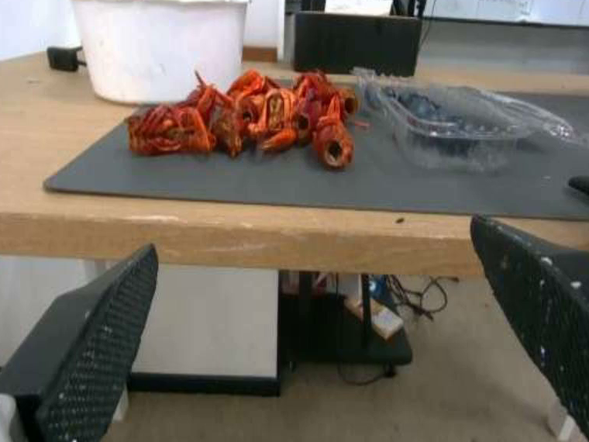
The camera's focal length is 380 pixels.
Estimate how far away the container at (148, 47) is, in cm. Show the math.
Actual size ≈ 18.5 cm
Edge pixels: (82, 45), (241, 50)
Apparent size = √((241 − 82)² + (50 − 45)²) = 159 px
Distance = focal length × actual size ÷ apparent size = 380 × 18.5 ÷ 159 = 44.2 cm
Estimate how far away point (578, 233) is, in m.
0.232
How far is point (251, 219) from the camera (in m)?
0.231
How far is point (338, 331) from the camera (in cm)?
130.0
